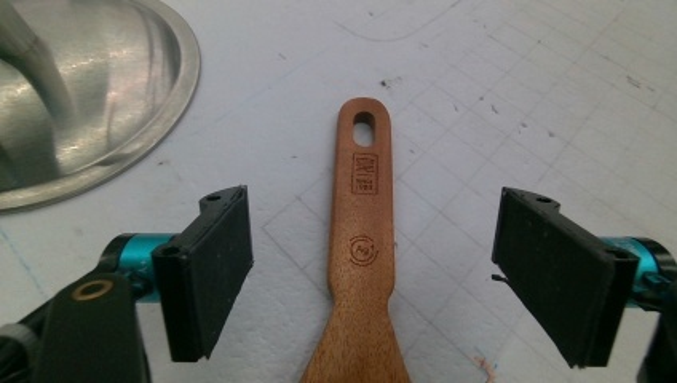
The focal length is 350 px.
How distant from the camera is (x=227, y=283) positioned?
0.272 feet

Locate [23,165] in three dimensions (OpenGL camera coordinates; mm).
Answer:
(-129, 11, -141)

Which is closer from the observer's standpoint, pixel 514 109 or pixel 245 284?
pixel 245 284

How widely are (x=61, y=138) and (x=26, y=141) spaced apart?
1.3 cm

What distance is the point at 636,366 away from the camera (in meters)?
0.126

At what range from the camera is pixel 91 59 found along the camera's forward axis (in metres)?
0.170

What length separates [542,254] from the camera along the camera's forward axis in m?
0.080

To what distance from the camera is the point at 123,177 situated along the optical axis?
14.8 centimetres

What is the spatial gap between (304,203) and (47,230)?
0.101 meters

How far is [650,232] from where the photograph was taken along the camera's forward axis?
15.3 centimetres

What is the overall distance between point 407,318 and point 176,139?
0.127 meters

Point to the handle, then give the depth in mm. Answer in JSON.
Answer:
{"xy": [363, 198], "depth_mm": 141}

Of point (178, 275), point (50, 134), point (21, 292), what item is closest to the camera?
point (178, 275)

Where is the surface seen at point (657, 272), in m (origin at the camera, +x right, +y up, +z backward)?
(0.066, -0.017, -0.071)

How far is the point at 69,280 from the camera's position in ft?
0.415

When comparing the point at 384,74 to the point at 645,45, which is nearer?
the point at 384,74

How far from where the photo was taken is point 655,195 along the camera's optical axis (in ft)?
0.532

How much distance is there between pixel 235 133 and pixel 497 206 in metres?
0.124
